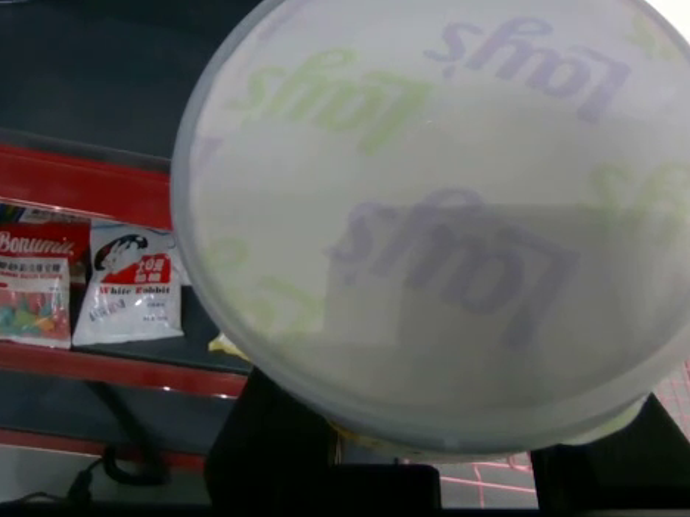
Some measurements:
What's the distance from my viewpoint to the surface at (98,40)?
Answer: Roughly 38 centimetres from the viewpoint.
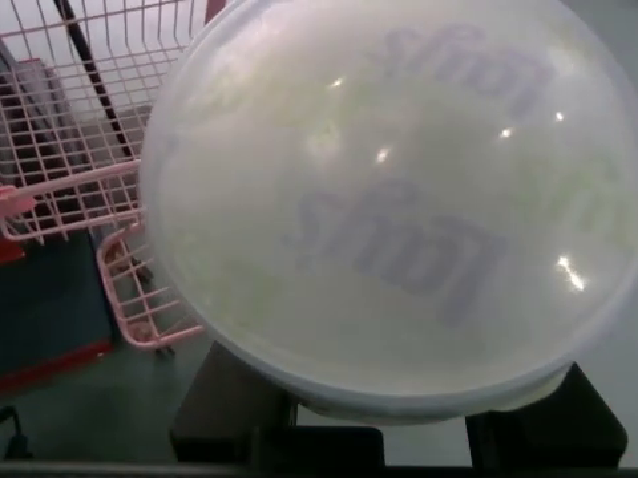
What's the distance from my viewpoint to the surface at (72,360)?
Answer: Roughly 94 centimetres from the viewpoint.
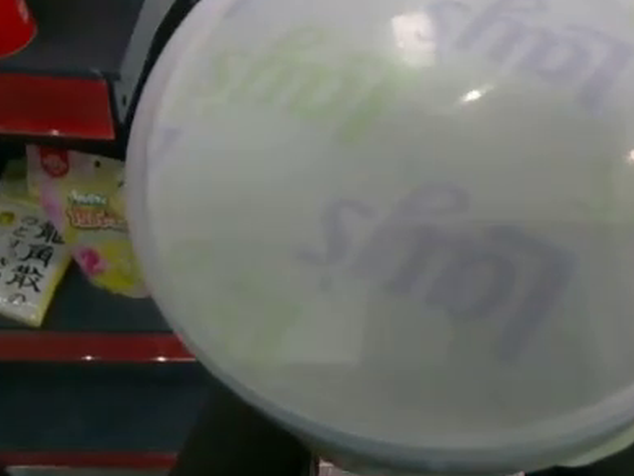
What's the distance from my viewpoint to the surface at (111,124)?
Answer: Roughly 40 centimetres from the viewpoint.
